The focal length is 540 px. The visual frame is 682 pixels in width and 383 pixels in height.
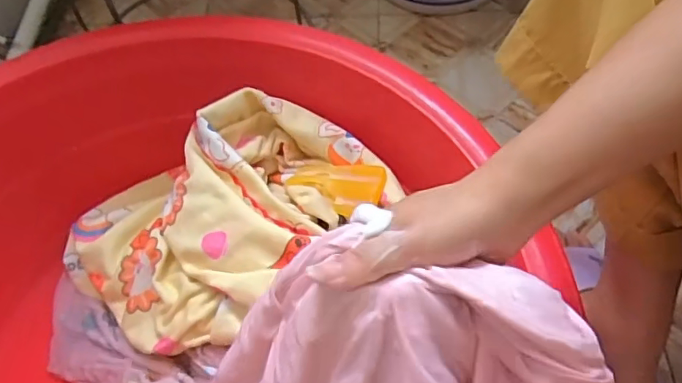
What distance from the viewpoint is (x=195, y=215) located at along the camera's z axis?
52.6 cm

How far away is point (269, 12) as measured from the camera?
0.87 metres

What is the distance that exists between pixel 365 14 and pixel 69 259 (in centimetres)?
57.8

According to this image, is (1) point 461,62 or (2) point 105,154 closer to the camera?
(2) point 105,154

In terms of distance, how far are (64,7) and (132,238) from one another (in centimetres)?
51.8

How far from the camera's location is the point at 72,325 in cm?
60.2

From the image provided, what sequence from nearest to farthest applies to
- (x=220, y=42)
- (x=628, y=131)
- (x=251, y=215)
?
(x=628, y=131), (x=251, y=215), (x=220, y=42)

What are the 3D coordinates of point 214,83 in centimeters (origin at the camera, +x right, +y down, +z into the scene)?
(-14.2, -12.1, 60.6)

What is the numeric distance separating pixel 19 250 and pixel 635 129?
0.62 m

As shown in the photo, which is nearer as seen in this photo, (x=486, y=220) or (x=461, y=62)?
(x=486, y=220)

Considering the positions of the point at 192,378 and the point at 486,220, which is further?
the point at 192,378

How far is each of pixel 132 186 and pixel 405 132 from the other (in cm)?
34.3

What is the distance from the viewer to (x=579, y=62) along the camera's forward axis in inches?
17.74

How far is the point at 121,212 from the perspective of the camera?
61.6cm

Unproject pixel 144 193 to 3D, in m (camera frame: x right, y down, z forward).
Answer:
(-0.236, 0.002, 0.649)

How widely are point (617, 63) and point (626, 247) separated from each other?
207mm

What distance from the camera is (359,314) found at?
0.957ft

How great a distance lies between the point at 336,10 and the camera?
2.966ft

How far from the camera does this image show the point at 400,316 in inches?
11.22

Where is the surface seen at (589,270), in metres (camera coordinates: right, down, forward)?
(0.267, 0.085, 0.580)

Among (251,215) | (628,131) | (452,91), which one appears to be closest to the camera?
(628,131)

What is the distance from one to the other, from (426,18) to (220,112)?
448mm

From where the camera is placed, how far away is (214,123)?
56.8cm
